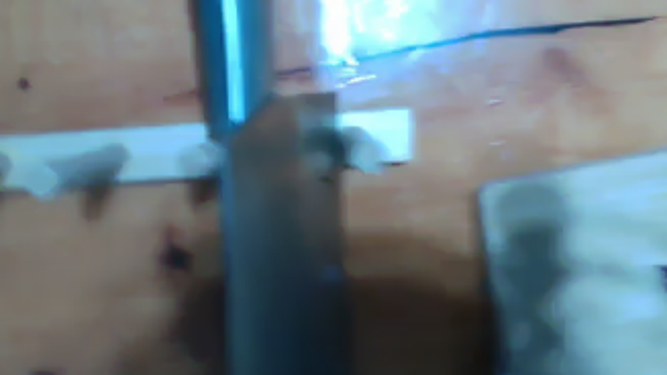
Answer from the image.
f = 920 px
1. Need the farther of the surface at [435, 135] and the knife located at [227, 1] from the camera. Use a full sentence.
Checking the surface at [435, 135] against the knife located at [227, 1], the farther from the camera turns out to be the surface at [435, 135].
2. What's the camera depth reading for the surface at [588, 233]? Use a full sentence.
From the look of it, the surface at [588, 233] is 0.336 m from the camera.
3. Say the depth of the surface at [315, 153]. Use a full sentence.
The z-distance from the camera to the surface at [315, 153] is 0.323 m.
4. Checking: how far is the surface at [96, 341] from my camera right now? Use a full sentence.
The distance from the camera to the surface at [96, 341] is 0.353 m.
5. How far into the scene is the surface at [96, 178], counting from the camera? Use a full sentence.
The depth of the surface at [96, 178] is 0.327 m.
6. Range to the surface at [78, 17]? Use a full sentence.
Measured from the camera, the surface at [78, 17] is 0.341 m away.
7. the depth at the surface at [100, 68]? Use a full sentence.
The depth of the surface at [100, 68] is 0.343 m.
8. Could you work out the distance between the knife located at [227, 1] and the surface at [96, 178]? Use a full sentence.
The segment joining the knife located at [227, 1] and the surface at [96, 178] has a length of 0.108 m.
